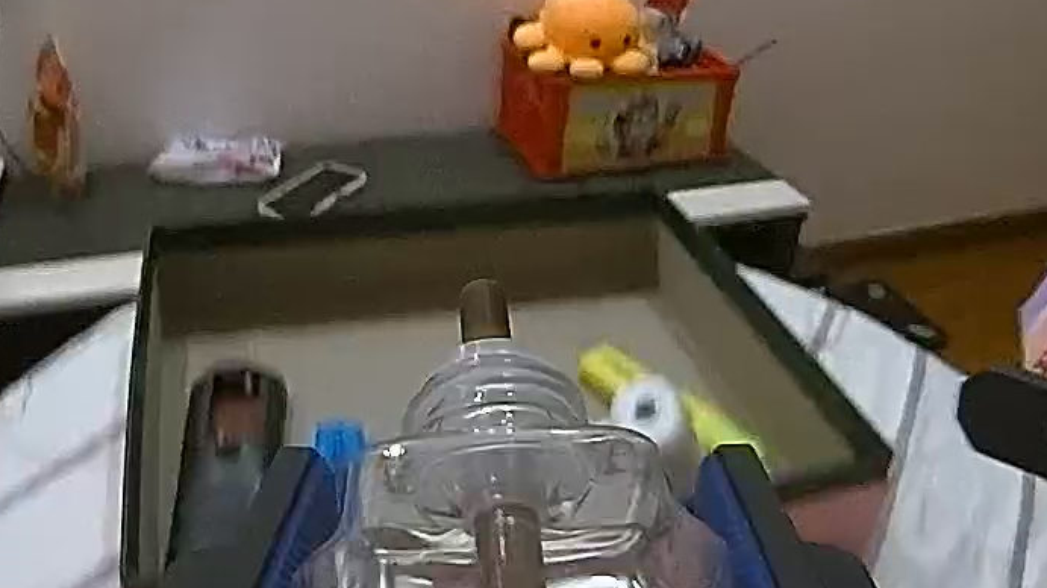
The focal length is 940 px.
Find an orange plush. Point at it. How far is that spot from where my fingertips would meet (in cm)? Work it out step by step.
Where the fingertips would meet: pixel (505, 472), depth ≈ 13.1 cm
Orange plush: pixel (584, 35), depth ≈ 128.8 cm
Ahead = object depth - fingertip depth = 128.8 - 13.1 = 115.7 cm
Right of the fingertips ≈ 10.8 cm
Down from the fingertips ≈ -30.5 cm
Total distance = √(ahead² + right² + down²) = √(115.7² + 10.8² + (-30.5)²) = 120.1 cm
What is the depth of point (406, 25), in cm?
139.2
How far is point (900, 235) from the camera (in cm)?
200.0
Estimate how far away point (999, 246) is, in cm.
210.2
